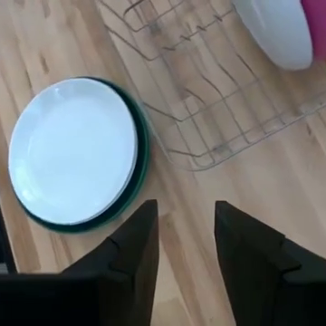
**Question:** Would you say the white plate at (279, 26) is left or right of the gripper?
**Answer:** right

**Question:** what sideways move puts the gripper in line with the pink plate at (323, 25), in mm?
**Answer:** right 152 millimeters

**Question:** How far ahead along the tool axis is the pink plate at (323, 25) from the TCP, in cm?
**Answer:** roughly 22.6 centimeters

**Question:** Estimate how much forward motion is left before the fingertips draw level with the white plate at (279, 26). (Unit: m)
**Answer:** roughly 0.240 meters

